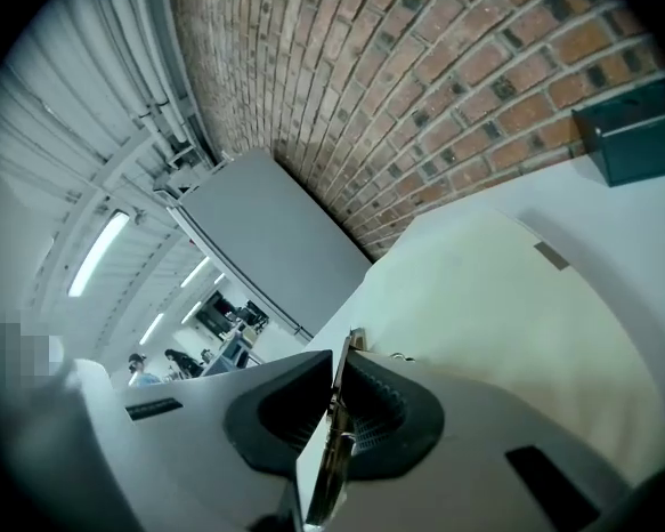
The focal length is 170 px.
I'd like the distance from the camera to the surface at x=210, y=251. (Unit: centimeters) Answer in a sentence.
The camera sees the surface at x=210, y=251 at a depth of 66.3 centimetres.
How far away from the viewer does the surface at x=311, y=325 sit in centimeters? Answer in a sentence.
The surface at x=311, y=325 lies at roughly 78.0 centimetres from the camera.
So how far away from us is the surface at x=208, y=275 in this picture in centimeters? Answer in a sentence.
From the look of it, the surface at x=208, y=275 is 345.0 centimetres from the camera.
what is distance of the surface at x=264, y=353 to the camera
(Unit: centimeters) Answer in a sentence.
The surface at x=264, y=353 has a depth from the camera of 304.7 centimetres.
